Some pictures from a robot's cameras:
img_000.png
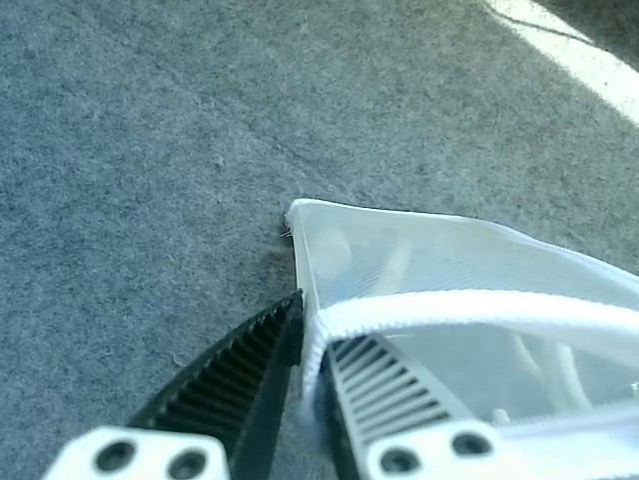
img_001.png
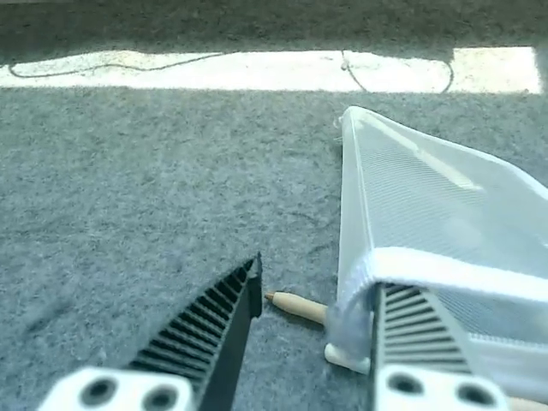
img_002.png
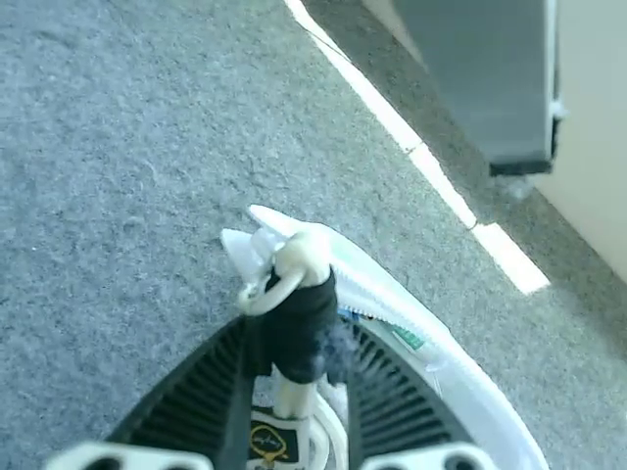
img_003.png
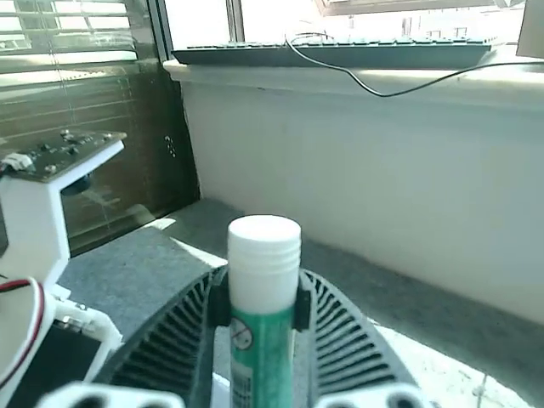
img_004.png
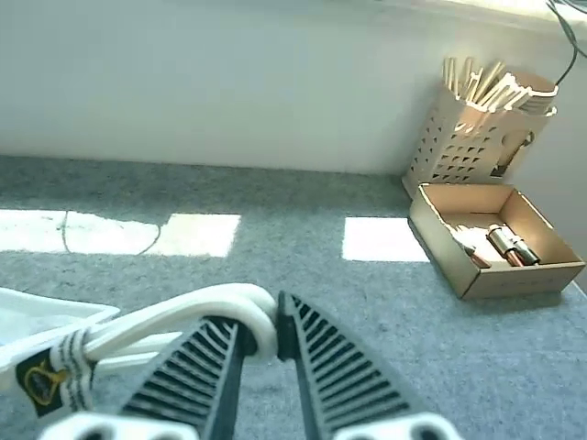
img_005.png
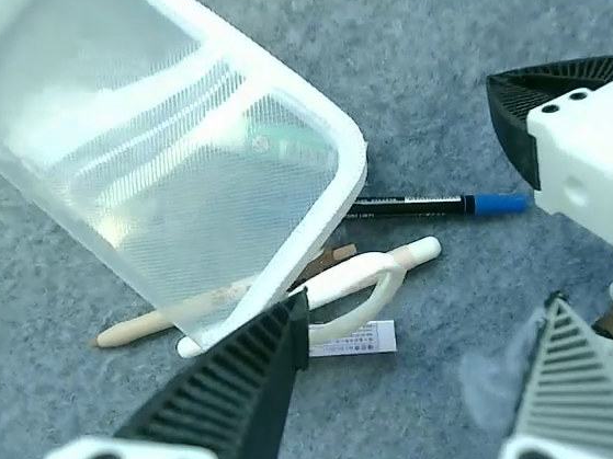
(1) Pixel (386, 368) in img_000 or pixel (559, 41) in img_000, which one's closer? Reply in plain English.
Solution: Pixel (386, 368) in img_000.
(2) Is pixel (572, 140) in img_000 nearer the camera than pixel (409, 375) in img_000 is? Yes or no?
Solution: no
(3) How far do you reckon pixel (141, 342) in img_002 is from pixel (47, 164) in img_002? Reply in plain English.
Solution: About 5.1 inches.
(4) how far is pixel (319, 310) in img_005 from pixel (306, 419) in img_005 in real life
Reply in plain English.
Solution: It comes to 2.2 inches.
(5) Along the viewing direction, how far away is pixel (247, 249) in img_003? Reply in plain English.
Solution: Pixel (247, 249) in img_003 sits about 4.3 inches away.
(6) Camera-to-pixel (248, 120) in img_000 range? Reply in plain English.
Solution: Estimated at 12.3 inches.
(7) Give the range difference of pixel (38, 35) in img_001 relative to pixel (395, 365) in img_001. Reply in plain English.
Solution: 12.4 inches more distance.
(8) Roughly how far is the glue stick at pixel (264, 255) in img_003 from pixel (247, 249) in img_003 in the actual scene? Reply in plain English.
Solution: Looks like 0.2 inches.
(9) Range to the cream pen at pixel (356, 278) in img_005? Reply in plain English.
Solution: 9.4 inches from the camera.
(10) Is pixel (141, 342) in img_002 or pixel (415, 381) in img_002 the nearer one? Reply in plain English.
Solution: I'd say pixel (415, 381) in img_002.
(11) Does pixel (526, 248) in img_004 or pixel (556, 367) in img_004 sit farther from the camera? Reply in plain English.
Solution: Probably pixel (526, 248) in img_004.
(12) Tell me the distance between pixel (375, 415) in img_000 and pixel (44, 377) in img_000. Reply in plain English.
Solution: My estimate is 10.8 inches.
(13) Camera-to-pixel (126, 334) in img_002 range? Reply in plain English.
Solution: Approximately 9.9 inches.
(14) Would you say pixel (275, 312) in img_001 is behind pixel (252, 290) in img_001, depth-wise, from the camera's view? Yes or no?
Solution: yes
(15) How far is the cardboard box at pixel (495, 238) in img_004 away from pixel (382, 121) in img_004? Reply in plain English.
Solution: Just about 8.6 inches.
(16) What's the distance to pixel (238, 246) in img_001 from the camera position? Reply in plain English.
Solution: Approximately 10.1 inches.
